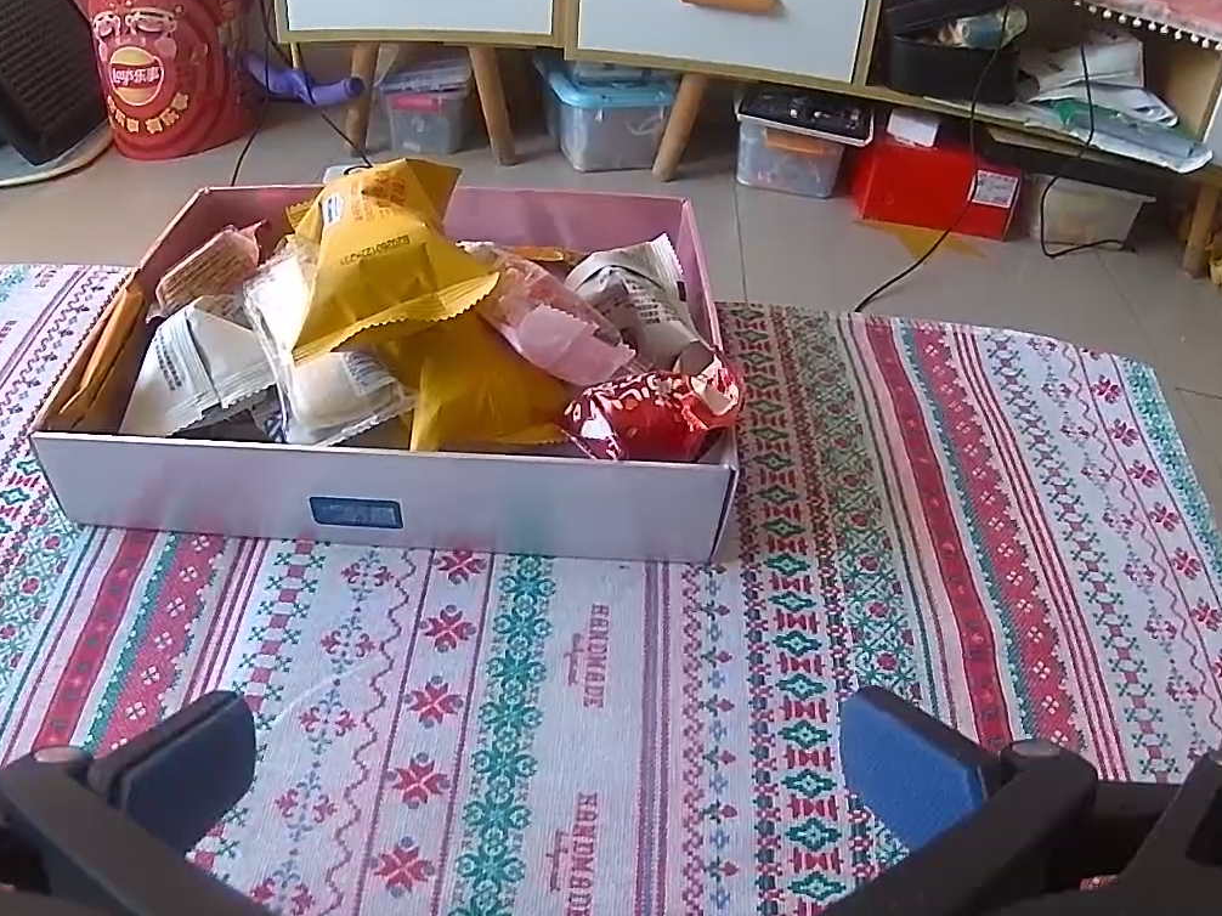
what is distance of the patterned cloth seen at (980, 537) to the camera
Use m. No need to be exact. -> roughly 0.33 m
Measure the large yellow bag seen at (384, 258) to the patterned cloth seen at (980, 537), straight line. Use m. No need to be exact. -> roughly 0.25 m
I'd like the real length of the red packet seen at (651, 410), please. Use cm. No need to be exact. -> roughly 6 cm
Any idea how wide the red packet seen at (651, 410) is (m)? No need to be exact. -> roughly 0.03 m
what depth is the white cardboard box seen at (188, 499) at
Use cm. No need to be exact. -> roughly 31 cm
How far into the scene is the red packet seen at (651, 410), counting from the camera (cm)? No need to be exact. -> roughly 30 cm
